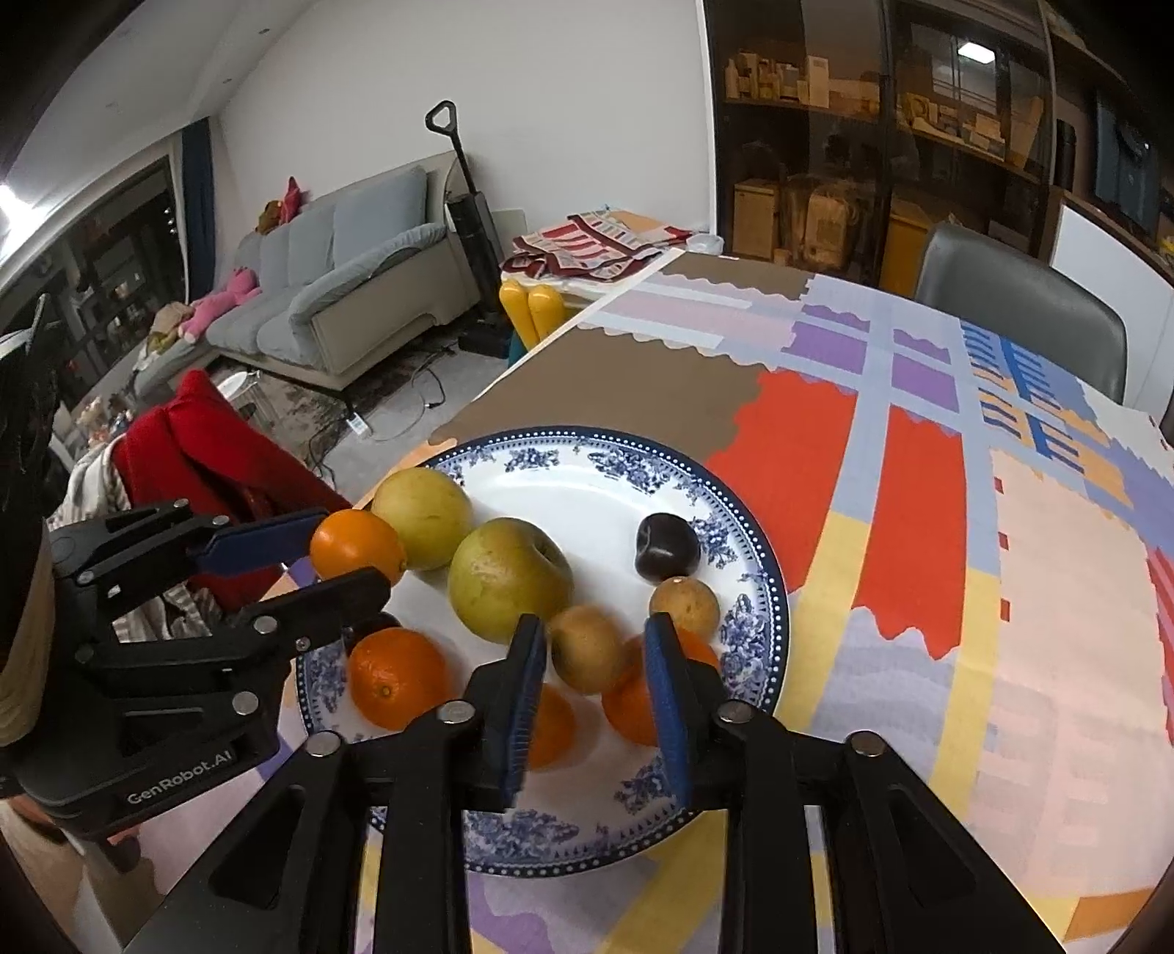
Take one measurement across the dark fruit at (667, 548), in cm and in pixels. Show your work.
True size ~ 2.6 cm
Edge pixels: (636, 548), (700, 548)
Apparent size = 700 - 636 = 64 px
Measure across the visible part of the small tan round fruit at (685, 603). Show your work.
True size ~ 2.7 cm
Edge pixels: (656, 588), (719, 620)
Apparent size = sqrt((719 - 656)**2 + (620 - 588)**2) = 71 px
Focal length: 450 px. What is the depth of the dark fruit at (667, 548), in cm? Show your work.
Depth = focal length * true size / apparent size = 450 * 2.6 / 64 = 18.3 cm
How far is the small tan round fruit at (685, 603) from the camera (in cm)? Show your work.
Depth = focal length * true size / apparent size = 450 * 2.7 / 71 = 17.1 cm
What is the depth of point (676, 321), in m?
0.362
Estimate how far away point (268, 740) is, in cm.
7.2
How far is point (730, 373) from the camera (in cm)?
30.1
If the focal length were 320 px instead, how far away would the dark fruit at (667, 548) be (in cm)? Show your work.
Depth = focal length * true size / apparent size = 320 * 2.6 / 64 = 13.0 cm
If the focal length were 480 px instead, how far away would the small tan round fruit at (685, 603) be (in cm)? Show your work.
Depth = focal length * true size / apparent size = 480 * 2.7 / 71 = 18.3 cm
